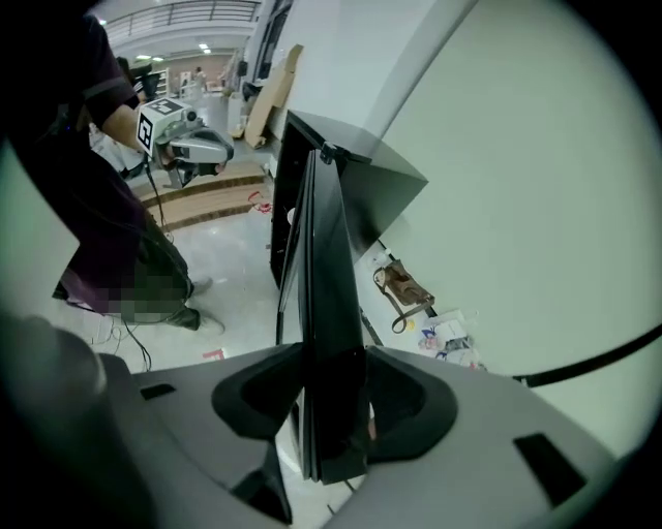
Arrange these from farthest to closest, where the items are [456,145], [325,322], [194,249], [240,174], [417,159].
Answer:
[240,174] → [194,249] → [417,159] → [456,145] → [325,322]

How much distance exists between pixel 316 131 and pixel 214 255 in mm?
1189

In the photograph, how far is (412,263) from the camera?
2.930ft

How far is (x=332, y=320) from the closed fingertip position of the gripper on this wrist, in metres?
0.017

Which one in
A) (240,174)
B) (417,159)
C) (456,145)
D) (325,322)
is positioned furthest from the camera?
(240,174)

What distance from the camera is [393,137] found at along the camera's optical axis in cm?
72.3

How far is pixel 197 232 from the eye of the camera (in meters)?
1.060

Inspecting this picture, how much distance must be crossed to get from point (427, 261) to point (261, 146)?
222.3 cm

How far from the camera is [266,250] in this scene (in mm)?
1202

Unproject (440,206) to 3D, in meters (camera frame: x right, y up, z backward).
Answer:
(0.537, 0.316, -0.677)

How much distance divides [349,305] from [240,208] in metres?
1.557

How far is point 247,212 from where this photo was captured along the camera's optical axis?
4.311ft

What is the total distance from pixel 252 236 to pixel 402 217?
1151 millimetres

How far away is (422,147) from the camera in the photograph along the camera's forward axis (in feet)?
2.072

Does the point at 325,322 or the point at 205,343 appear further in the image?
the point at 205,343

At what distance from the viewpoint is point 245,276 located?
1.056m

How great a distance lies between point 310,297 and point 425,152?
0.945 metres

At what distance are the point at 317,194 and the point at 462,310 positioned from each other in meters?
0.993

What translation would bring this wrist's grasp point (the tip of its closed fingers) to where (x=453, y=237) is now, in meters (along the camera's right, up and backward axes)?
(0.609, 0.211, -0.566)

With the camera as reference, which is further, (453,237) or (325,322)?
(453,237)

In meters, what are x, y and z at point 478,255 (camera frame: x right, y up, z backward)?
(0.704, 0.062, -0.605)

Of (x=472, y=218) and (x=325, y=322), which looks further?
(x=472, y=218)

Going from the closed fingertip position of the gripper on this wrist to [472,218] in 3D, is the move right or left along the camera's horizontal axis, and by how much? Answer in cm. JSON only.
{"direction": "right", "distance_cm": 65.5}

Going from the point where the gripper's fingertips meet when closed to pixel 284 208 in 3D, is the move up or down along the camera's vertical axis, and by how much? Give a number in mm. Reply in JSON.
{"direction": "up", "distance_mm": 337}

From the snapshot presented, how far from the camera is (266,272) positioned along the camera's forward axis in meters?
1.122

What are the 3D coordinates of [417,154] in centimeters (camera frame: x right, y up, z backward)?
(44.0, 60.5, -66.6)

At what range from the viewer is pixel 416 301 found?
0.792m
